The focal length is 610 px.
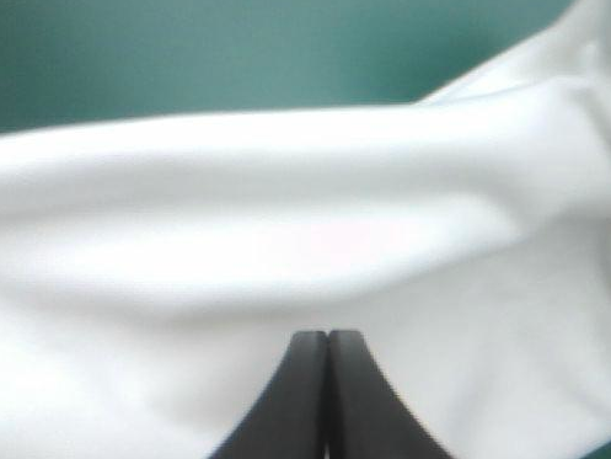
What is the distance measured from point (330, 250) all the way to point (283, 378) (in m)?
0.083

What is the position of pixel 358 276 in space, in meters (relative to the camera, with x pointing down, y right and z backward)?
(0.014, 0.015, -0.175)

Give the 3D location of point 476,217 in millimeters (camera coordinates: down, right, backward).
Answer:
(-4, 51, -179)

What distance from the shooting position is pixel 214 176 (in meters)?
0.173

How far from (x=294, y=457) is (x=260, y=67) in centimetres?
12.6

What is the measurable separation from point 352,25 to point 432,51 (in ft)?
0.081

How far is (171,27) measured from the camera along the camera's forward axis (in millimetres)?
174

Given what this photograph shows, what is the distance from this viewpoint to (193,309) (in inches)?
6.76

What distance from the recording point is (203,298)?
0.171 m

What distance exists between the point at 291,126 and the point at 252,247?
0.121ft

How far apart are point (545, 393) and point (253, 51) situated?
132mm

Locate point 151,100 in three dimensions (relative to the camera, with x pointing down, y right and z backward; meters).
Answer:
(-0.037, -0.044, -0.175)

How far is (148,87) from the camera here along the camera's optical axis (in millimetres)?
175

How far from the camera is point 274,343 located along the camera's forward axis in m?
0.177

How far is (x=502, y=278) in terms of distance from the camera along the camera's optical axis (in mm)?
183

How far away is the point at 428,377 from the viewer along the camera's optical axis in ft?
0.592

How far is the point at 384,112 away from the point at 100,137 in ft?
0.264

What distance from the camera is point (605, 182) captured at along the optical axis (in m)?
0.181
